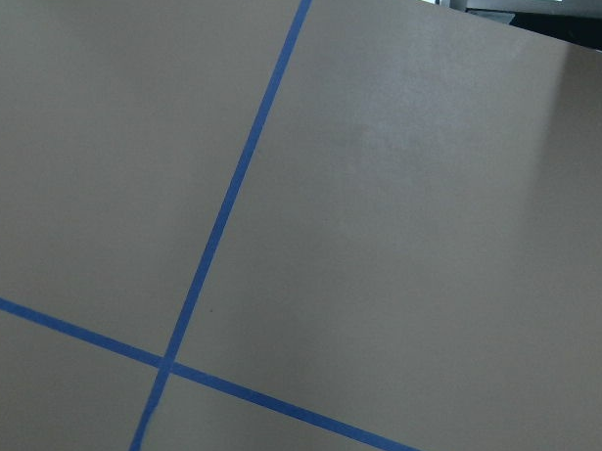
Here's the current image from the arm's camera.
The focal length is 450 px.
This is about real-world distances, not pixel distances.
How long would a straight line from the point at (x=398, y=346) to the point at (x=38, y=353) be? The distance is about 0.316 metres.
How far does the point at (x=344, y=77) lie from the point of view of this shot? Approximately 0.427 metres.
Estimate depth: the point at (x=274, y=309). That's 0.399 metres.
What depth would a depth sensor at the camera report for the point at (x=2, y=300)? Roughly 0.406 metres.
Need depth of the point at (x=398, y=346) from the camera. Close to 0.391 metres.
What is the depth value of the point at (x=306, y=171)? Roughly 0.415 metres.
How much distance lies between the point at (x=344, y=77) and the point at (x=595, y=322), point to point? Close to 0.311 metres.
